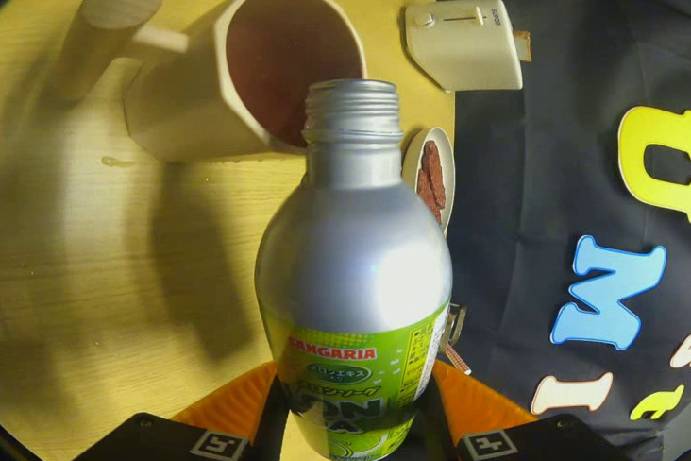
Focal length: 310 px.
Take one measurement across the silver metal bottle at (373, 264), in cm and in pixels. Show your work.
Physical size ≈ 5.8 cm
Opposite edges: (257, 294), (447, 246)
Apparent size = √((447 - 257)² + (294 - 246)²) = 196 px
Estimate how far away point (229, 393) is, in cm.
10.3
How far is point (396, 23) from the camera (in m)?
0.396
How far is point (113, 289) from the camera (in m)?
0.143
